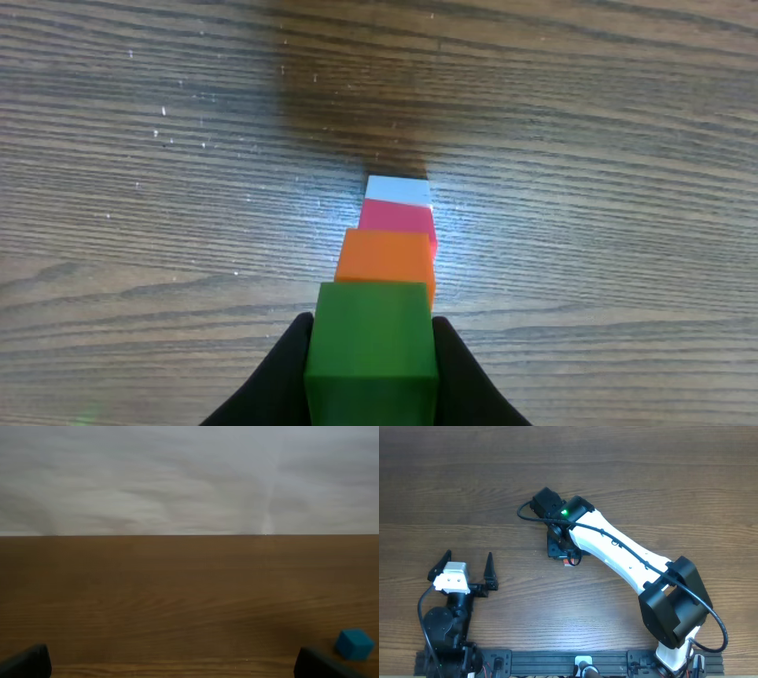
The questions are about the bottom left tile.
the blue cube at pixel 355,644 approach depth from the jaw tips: 6.8 inches.
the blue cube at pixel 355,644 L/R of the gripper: Right.
